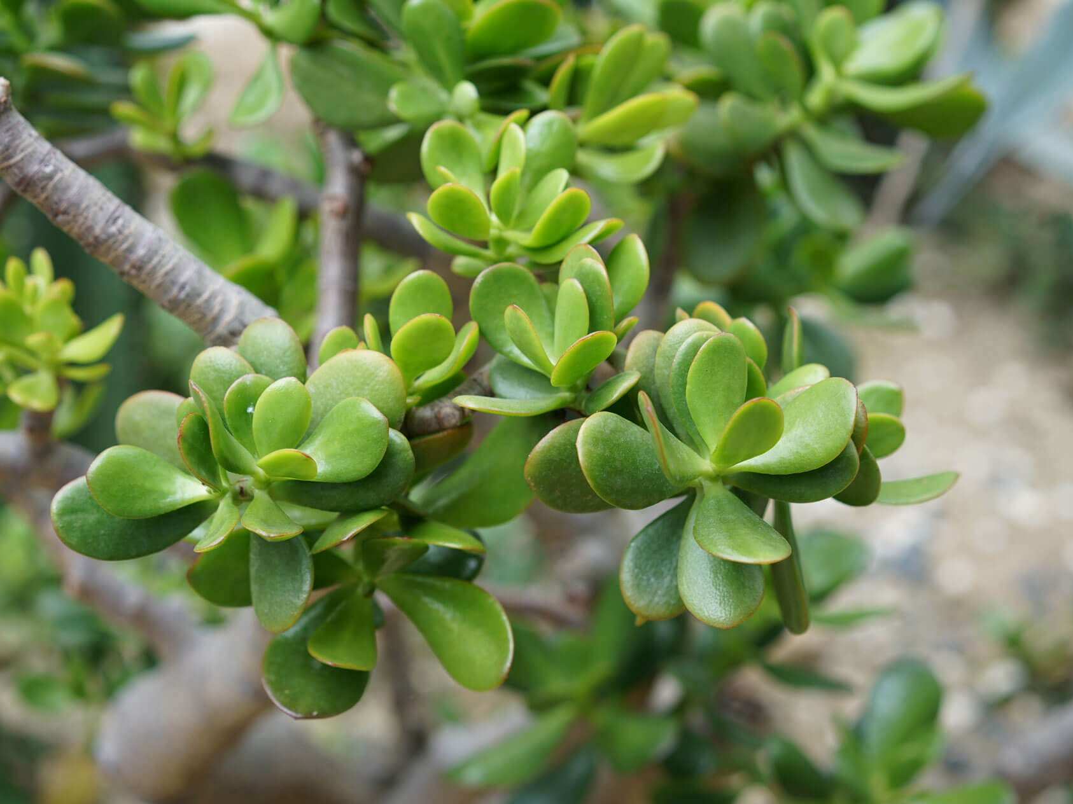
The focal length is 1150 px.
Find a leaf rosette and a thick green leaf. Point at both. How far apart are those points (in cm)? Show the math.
Leaf rosette: pixel (558, 330), depth ≈ 29.3 cm
Thick green leaf: pixel (116, 530), depth ≈ 29.7 cm
Gap across the image ≈ 12.5 cm
Depth gap = 29.7 - 29.3 = 0.4 cm
Straight-line distance = √(gap across the image² + depth gap²) = √(12.5² + 0.4²) = 12.5 cm
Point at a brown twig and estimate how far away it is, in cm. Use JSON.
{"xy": [340, 235], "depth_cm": 39.4}
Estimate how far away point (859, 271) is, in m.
0.551
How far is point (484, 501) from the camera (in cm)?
32.7
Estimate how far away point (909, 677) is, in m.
0.575
